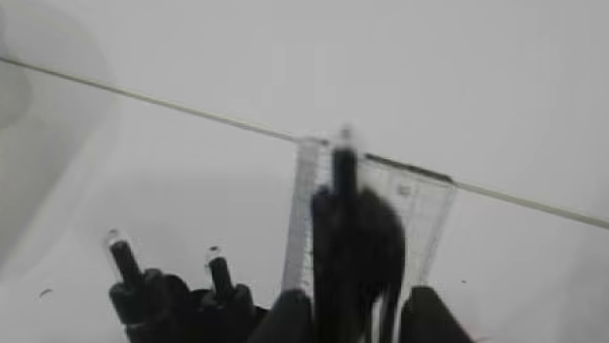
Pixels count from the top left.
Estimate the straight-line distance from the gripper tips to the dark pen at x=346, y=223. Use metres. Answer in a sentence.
The dark pen at x=346, y=223 sits 0.021 m from the gripper's fingertips.
